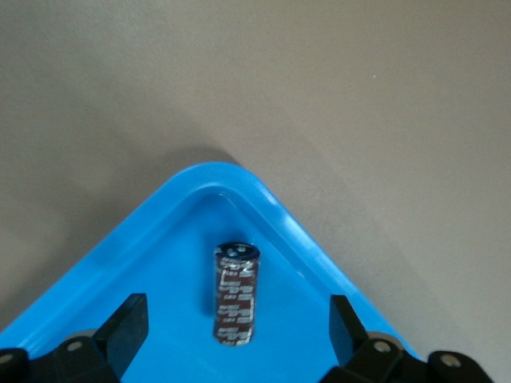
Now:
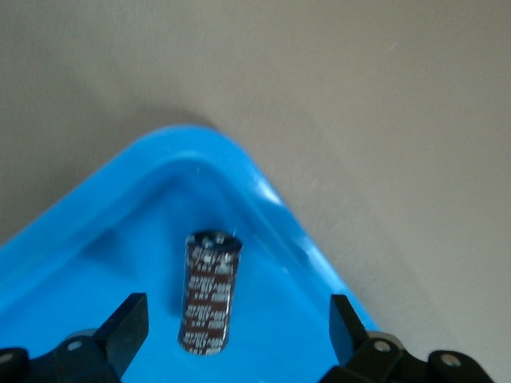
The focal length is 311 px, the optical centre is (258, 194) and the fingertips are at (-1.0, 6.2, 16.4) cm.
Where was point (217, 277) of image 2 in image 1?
[242, 280]
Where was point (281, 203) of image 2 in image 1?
[290, 216]
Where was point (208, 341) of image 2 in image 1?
[238, 334]
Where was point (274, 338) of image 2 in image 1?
[294, 330]
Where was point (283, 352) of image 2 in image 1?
[303, 342]
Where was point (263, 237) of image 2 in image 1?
[277, 244]
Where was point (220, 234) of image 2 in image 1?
[242, 246]
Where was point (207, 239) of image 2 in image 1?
[232, 250]
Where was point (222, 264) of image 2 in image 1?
[245, 269]
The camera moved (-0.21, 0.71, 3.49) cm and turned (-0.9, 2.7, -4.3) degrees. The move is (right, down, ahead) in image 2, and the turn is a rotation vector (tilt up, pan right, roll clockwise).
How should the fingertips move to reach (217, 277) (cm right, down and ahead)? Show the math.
Match in image 1: (242, 280)
Lens distortion: small
Without the rotation = (242, 280) rotated by (0.9, -2.7, 4.3) degrees = (221, 273)
Shift in x = 221 − 217 = 4 px, too small to triangulate
Estimated depth ≈ 15.5 cm
Right of the camera = (x − centre x) × depth ÷ focal length = (217 − 258) × 15.5 ÷ 311 = -2.0 cm
Down from the camera = (y − centre y) × depth ÷ focal length = (277 − 194) × 15.5 ÷ 311 = 4.1 cm
From the fingertips = (right, down, depth) − fingertips = (-2.0, 4.1, 15.5) − (-1.0, 6.2, 16.4) = (-1.0, -2.1, -0.9) cm
Between the fingers? no
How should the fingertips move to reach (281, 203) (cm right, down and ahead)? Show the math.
Match in image 1: (290, 216)
Lens distortion: small
Without the rotation = (290, 216) rotated by (0.9, -2.7, 4.3) degrees = (274, 213)
Shift in y = 213 − 203 = 10 px
Pixels from centre = 213 − 194 = 19 px
Depth = (focal length × move down − pixels from centre × move ahead) ÷ shift = (311 × 0.71 − 19 × 3.49) ÷ 10 = (220.81 − 66.31) ÷ 10 = 154.5 ÷ 10 = 15.4 cm
Right of the camera = (x − centre x) × depth ÷ focal length = (281 − 258) × 15.4 ÷ 311 = 1.1 cm
Down from the camera = (y − centre y) × depth ÷ focal length = (203 − 194) × 15.4 ÷ 311 = 0.4 cm
From the fingertips = (right, down, depth) − fingertips = (1.1, 0.4, 15.4) − (-1.0, 6.2, 16.4) = (2.1, -5.8, -1.0) cm
Between the fingers? no
